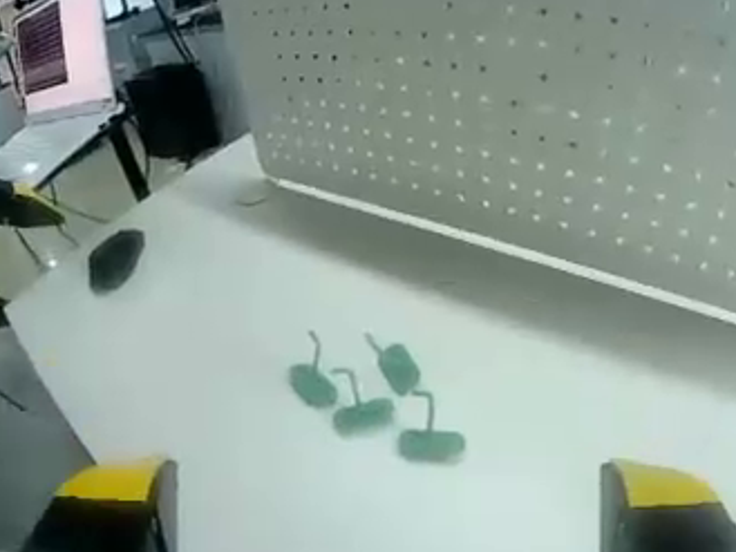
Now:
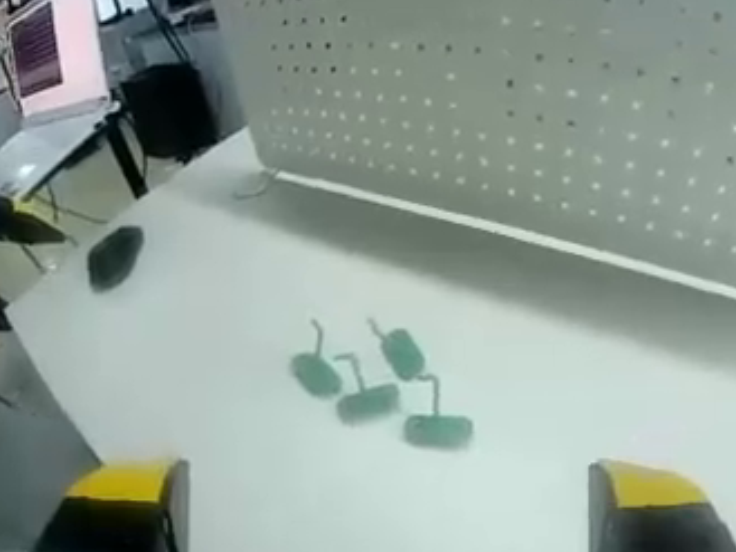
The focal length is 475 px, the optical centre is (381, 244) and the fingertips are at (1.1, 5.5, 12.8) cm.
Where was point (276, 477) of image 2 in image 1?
[271, 485]
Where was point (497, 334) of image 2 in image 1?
[494, 352]
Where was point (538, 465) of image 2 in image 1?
[531, 482]
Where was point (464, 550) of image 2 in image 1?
out of view
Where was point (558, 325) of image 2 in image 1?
[554, 344]
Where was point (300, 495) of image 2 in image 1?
[295, 504]
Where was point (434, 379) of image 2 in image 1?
[429, 395]
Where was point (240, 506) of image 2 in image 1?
[234, 512]
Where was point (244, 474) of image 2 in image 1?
[240, 482]
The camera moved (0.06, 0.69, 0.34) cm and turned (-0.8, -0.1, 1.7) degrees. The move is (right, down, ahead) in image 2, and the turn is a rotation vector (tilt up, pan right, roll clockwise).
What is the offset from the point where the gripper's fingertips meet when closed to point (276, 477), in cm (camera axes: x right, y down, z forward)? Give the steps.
In image 1: (271, 485)
Lens distortion: too large to triangulate
Depth ~ 28.6 cm
Right of the camera ~ -7.1 cm
Down from the camera ~ 15.7 cm
From the fingertips = (right, down, depth) - fingertips = (-7.1, 15.7, 28.6) - (1.1, 5.5, 12.8) = (-8.2, 10.2, 15.8) cm
Would the fingertips close on that exact spot? no
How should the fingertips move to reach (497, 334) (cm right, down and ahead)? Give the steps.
In image 1: (494, 352)
Lens distortion: small
With the camera's turn undone = (494, 352) rotated by (0.8, 0.1, -1.7) degrees = (498, 342)
Parallax in y = 342 - 334 = 8 px, too small to triangulate
Depth ~ 35.4 cm
Right of the camera ~ 9.0 cm
Down from the camera ~ 7.0 cm
From the fingertips = (right, down, depth) - fingertips = (9.0, 7.0, 35.4) - (1.1, 5.5, 12.8) = (7.9, 1.5, 22.6) cm
Would the fingertips close on that exact spot? no
